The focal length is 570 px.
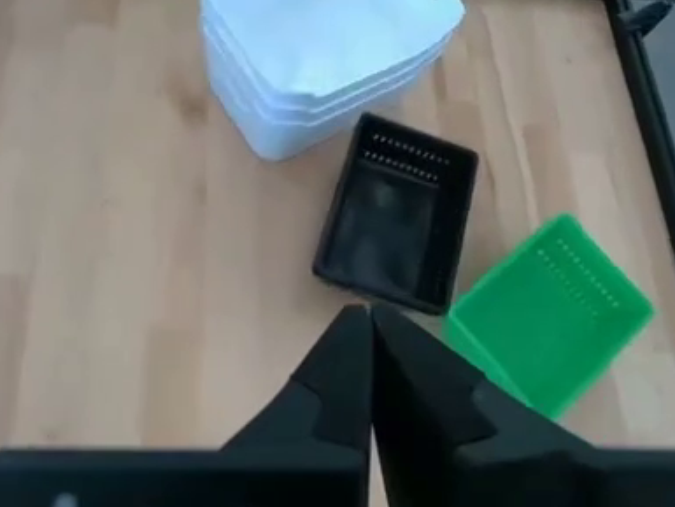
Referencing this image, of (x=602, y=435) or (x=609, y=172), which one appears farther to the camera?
(x=609, y=172)

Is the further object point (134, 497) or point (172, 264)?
point (172, 264)

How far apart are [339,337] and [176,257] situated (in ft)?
1.371

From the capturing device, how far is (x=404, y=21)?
497 mm

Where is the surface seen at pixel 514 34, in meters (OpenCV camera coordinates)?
(0.205, -0.256, 0.665)

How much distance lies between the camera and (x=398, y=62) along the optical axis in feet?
1.591

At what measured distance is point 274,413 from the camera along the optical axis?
0.065 meters

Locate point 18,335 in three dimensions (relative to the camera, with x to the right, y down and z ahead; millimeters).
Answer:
(-254, 65, 431)

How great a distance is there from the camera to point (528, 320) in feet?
1.730

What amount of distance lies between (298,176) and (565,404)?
0.980 feet

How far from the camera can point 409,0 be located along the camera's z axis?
50.0cm

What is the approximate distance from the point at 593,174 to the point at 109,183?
19.39 inches

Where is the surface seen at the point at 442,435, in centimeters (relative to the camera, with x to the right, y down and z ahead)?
(1.1, 1.9, 6.2)

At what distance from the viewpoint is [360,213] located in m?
0.525

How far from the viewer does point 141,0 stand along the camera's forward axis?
564 mm

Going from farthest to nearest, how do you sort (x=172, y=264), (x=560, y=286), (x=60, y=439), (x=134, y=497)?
(x=560, y=286) > (x=172, y=264) > (x=60, y=439) > (x=134, y=497)

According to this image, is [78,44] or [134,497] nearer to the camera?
[134,497]

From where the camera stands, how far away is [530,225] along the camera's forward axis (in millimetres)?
577

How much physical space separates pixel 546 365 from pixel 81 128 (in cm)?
47.1

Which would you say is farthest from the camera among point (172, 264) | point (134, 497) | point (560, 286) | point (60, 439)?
point (560, 286)

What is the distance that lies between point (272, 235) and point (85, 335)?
7.06 inches

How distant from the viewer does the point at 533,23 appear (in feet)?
2.226

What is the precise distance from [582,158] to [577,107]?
0.215 ft
